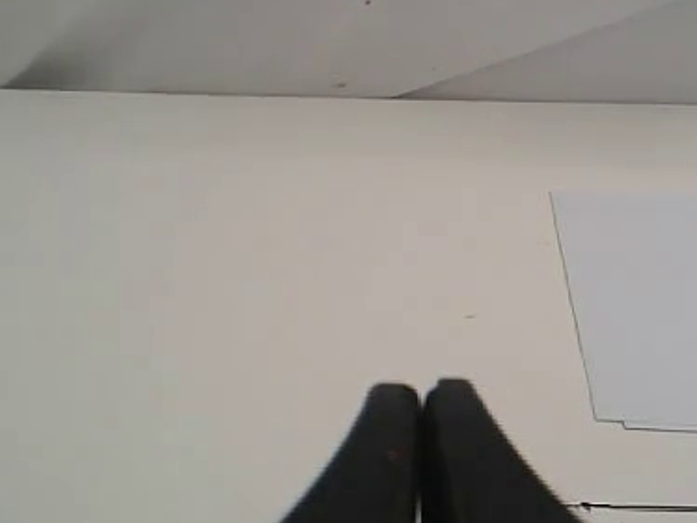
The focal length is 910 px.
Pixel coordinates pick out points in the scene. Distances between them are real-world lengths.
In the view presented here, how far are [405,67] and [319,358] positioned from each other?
319 mm

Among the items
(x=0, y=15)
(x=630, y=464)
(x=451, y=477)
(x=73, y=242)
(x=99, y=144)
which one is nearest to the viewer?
(x=451, y=477)

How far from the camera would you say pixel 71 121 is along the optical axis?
65.0cm

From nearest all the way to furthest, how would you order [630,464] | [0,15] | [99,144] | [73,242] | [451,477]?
[451,477]
[630,464]
[73,242]
[99,144]
[0,15]

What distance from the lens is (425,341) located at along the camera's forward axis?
446 mm

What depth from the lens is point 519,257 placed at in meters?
0.509

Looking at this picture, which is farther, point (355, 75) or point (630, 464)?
point (355, 75)

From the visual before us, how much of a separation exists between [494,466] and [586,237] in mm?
453

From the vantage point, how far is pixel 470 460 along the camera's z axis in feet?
0.306

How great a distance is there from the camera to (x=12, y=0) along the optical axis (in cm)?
65.9

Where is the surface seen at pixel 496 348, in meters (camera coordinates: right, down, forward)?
(0.072, 0.043, 0.442)

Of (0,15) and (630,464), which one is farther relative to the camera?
(0,15)

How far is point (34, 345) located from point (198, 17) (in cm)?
30.9

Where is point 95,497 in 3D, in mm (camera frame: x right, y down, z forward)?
(-97, 91, 367)

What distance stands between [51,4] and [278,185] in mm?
226

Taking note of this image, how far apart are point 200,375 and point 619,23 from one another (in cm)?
42.0

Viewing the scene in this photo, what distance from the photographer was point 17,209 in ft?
1.806

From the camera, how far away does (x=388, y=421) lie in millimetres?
103

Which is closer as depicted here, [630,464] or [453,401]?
[453,401]

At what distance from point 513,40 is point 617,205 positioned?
17.7 centimetres

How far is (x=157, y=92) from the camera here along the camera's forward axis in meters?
0.703

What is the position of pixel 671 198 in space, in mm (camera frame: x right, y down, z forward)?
(204, -40, 567)

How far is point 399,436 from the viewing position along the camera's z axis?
9.9 cm
